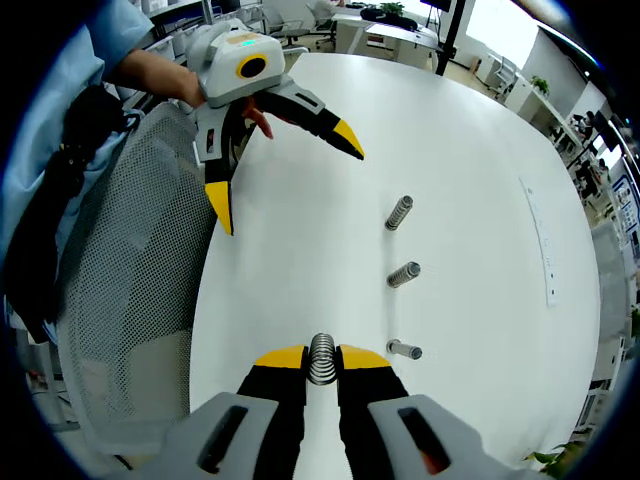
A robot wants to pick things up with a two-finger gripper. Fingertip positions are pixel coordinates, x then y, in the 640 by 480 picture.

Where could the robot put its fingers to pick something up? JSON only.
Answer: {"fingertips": [[384, 205], [411, 224]]}

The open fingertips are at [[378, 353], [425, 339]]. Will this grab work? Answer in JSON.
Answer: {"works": true}

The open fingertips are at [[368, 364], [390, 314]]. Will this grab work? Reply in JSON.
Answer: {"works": false, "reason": "misses"}

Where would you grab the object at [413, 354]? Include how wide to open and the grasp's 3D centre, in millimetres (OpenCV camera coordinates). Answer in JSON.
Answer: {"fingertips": [[387, 357], [418, 342]], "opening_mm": 36, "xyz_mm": [77, 99, 177]}

